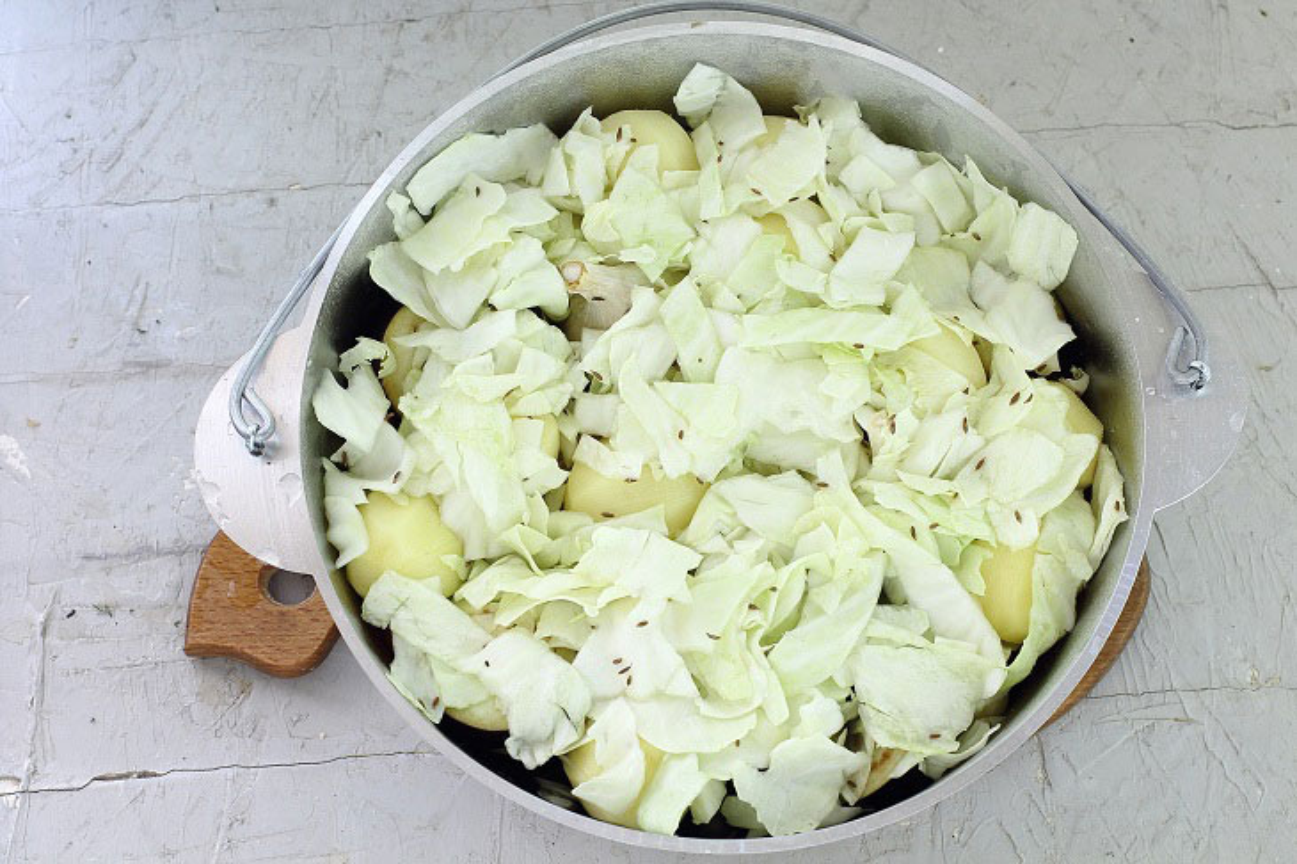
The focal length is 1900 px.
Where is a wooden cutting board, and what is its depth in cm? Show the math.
Position in the image: (313, 633)
Edge pixels: (192, 612), (1123, 640)
Size in pixels = sqrt((1123 - 192)**2 + (640 - 612)**2) = 931 px
Real size ~ 37.6 cm
Distance from the camera = focal length * real size / size in pixels = 1900 * 37.6 / 931 = 76.7 cm
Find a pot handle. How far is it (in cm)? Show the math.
Position in the image: (1177, 404)
Edge pixels: (1146, 272), (1196, 489)
Size in pixels = sqrt((1196 - 1146)**2 + (489 - 272)**2) = 223 px
Real size ~ 7.7 cm
Distance from the camera = focal length * real size / size in pixels = 1900 * 7.7 / 223 = 65.6 cm
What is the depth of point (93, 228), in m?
0.85
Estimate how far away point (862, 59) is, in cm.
68.1
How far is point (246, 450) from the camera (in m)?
0.65
